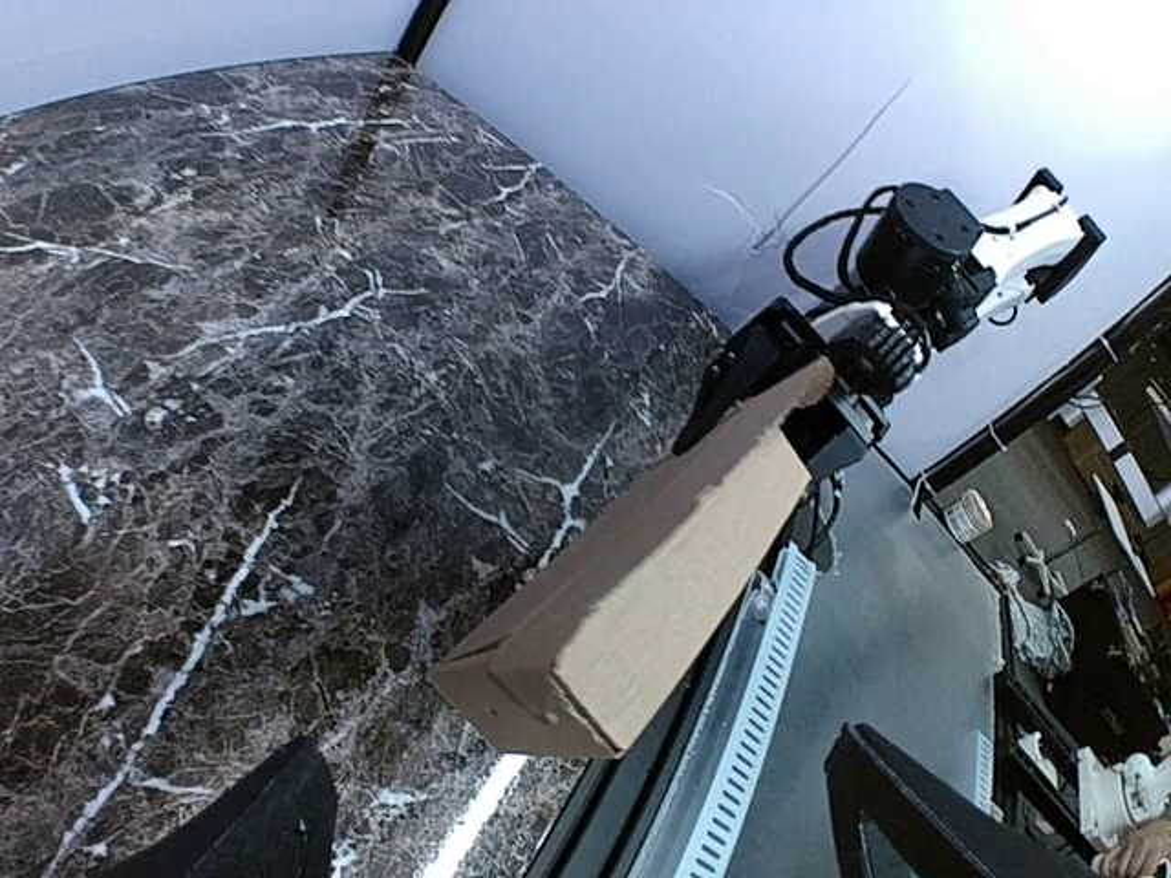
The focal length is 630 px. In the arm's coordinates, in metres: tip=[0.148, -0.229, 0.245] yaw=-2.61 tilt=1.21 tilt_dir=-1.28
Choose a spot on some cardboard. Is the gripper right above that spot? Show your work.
Cardboard: pixel (568, 672)
Spot straight below the gripper: (317, 832)
Offset right in the picture ≈ 0.040 m
Offset up in the picture ≈ 0.048 m
Picture right, in the arm's axes = (cos(yaw), sin(yaw)) = (cos(-2.61), sin(-2.61)) = (-0.862, -0.507)
Picture up, in the arm's axes = (-sin(yaw), cos(yaw)) = (0.507, -0.862)
Move = offset right × picture right + offset up × picture up = 0.040 × (-0.862, -0.507) + 0.048 × (0.507, -0.862) = (-0.010, -0.062) m
New position = tip + move = (0.148, -0.229) + (-0.010, -0.062) = (0.138, -0.291) m
Length of the move = √((-0.010)² + (-0.062)²) = 0.063 m
Lined up (within 0.02 m)? 0.063 ≥ 0.02, so no
